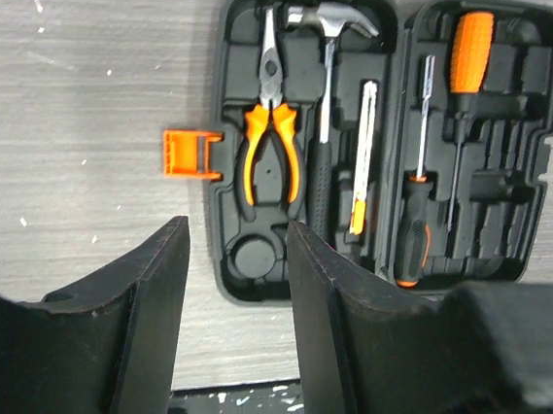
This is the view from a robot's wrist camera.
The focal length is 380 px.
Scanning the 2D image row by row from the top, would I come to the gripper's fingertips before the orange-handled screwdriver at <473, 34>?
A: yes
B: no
B
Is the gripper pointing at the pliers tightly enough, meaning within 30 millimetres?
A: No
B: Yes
A
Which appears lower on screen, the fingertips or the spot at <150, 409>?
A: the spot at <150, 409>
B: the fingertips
A
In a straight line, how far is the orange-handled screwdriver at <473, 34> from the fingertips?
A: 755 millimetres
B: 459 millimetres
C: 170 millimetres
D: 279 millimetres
D
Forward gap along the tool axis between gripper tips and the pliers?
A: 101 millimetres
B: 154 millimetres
B
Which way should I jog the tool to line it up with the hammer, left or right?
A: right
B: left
A
